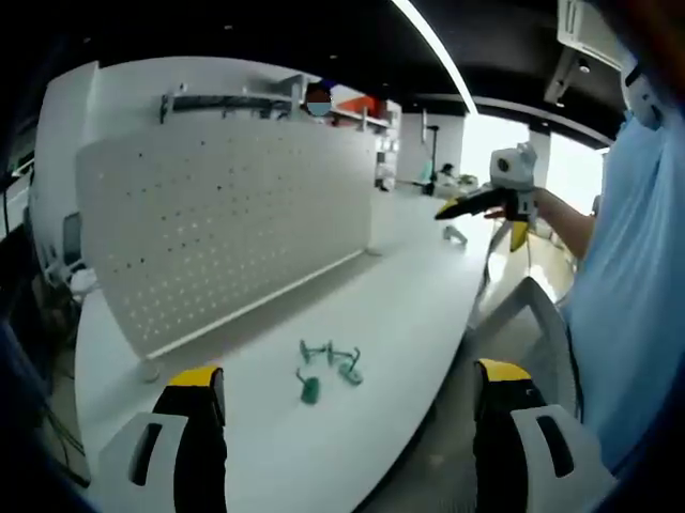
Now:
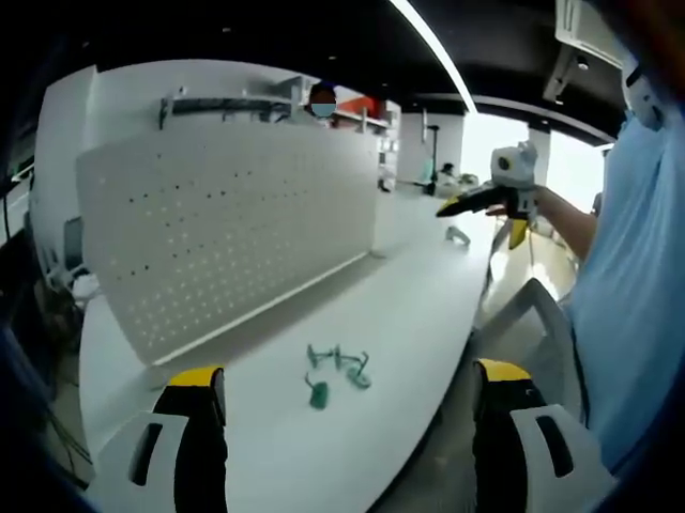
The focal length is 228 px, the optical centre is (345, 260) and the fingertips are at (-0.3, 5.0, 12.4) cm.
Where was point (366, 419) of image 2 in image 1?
[358, 415]
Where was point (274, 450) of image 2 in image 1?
[265, 446]
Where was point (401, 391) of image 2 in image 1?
[394, 388]
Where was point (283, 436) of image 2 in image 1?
[273, 432]
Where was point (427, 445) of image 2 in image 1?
[420, 441]
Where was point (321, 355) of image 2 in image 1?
[314, 350]
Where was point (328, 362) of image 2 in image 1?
[320, 358]
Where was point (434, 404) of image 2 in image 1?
[427, 401]
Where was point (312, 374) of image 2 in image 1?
[303, 370]
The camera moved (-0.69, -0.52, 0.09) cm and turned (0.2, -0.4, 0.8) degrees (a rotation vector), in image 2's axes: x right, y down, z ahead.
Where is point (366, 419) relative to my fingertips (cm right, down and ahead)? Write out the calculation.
In image 1: (358, 415)
Lens distortion: too large to triangulate
Depth ~ 25.0 cm
Right of the camera ~ 2.8 cm
Down from the camera ~ 21.2 cm
Offset = (right, down, depth) - fingertips = (2.8, 21.2, 25.0) - (-0.3, 5.0, 12.4) = (3.1, 16.2, 12.6) cm
If I closed now, would that point be between the fingertips? no
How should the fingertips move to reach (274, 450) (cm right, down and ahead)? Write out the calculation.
In image 1: (265, 446)
Lens distortion: too large to triangulate
Depth ~ 19.7 cm
Right of the camera ~ -8.8 cm
Down from the camera ~ 23.4 cm
Offset = (right, down, depth) - fingertips = (-8.8, 23.4, 19.7) - (-0.3, 5.0, 12.4) = (-8.5, 18.4, 7.3) cm
If I closed now, would that point be between the fingertips? no
